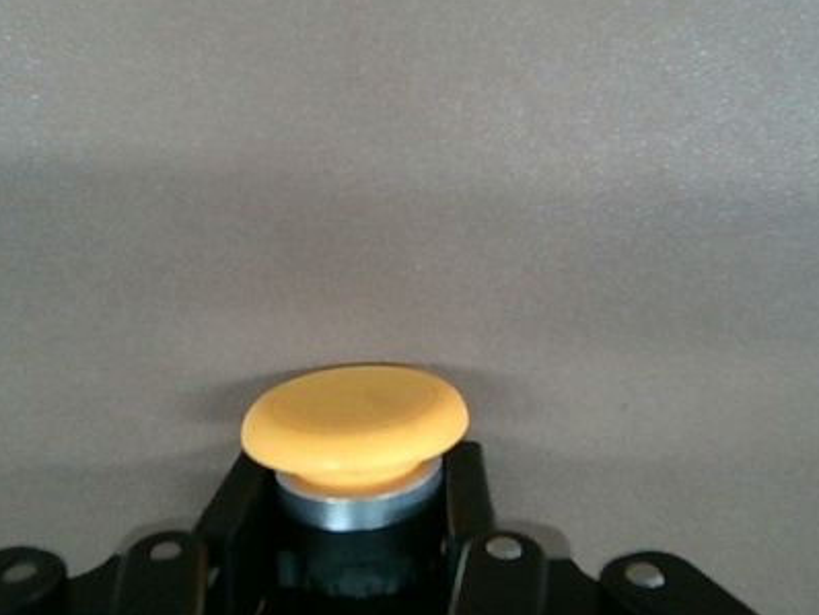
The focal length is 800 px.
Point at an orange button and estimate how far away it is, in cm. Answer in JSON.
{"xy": [357, 430], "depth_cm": 12.9}
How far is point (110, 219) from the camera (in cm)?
14.7
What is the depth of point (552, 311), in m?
0.156
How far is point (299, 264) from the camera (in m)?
0.151
